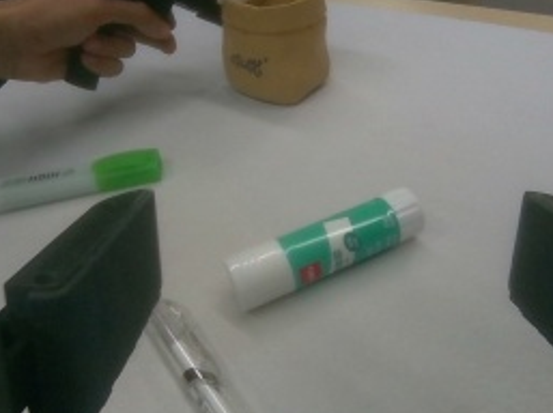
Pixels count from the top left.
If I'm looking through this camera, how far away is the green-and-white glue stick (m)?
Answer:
0.212 meters
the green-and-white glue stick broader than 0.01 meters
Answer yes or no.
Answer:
Yes
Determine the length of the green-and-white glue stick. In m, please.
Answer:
0.094 meters
